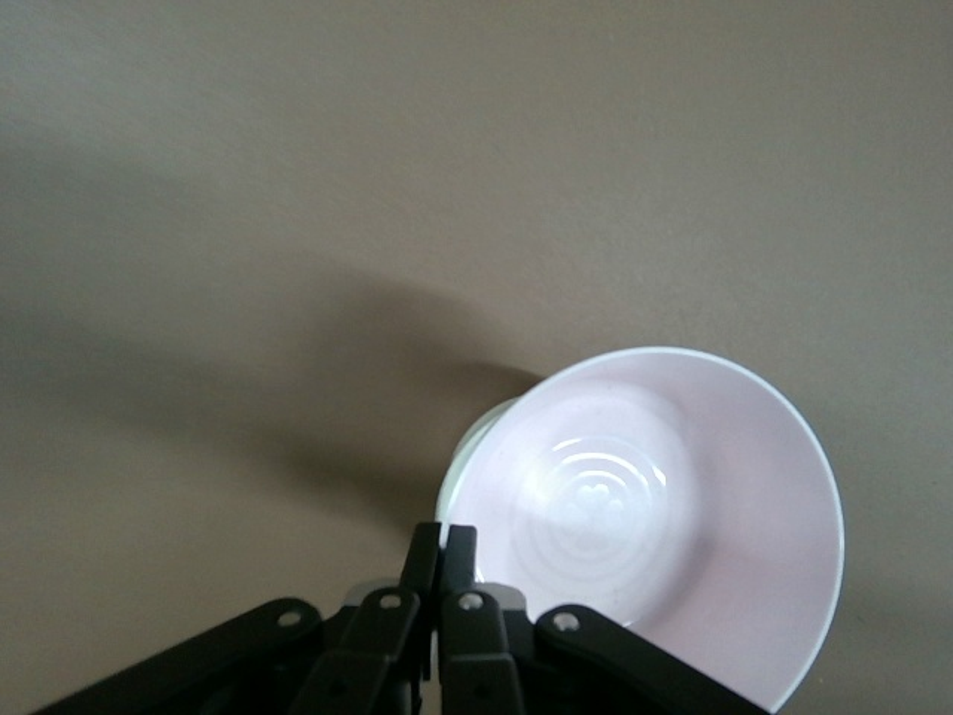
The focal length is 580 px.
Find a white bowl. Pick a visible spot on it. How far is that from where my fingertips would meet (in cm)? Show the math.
Where the fingertips would meet: pixel (444, 582), depth ≈ 16.4 cm
White bowl: pixel (652, 487), depth ≈ 18.9 cm
Forward = object depth − fingertip depth = 18.9 − 16.4 = 2.5 cm
Right of the fingertips ≈ 6.7 cm
Down from the fingertips ≈ -2.2 cm
Straight-line distance = √(forward² + right² + down²) = √(2.5² + 6.7² + (-2.2)²) = 7.5 cm
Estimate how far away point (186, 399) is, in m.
0.267
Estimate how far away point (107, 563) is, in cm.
27.5
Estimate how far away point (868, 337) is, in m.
0.323
